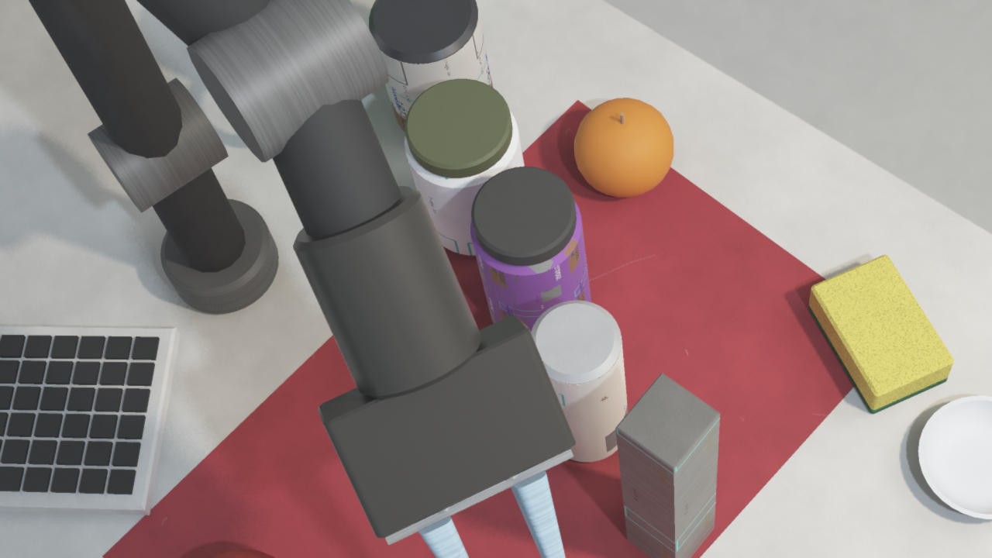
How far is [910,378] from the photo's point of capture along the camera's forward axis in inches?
38.39

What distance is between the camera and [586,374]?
0.889 m

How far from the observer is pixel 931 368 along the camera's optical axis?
97.6 cm

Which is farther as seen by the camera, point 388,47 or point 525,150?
point 525,150

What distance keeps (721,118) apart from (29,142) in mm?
510

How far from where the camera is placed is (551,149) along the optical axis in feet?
3.662

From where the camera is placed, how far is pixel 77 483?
1.022m

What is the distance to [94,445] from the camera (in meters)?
1.030

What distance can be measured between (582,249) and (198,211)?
24.4 centimetres

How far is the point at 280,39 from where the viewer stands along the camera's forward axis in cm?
63.5

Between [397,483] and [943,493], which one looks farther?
[943,493]

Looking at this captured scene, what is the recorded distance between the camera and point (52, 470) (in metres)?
1.028

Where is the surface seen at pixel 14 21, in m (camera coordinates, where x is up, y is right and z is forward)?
(0.200, -0.375, 1.223)

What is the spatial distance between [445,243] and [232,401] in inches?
7.05

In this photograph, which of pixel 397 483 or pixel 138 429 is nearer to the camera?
pixel 397 483

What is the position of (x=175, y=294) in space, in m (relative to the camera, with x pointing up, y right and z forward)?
(-0.011, -0.223, 1.096)

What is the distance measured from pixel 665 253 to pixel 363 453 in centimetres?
42.4
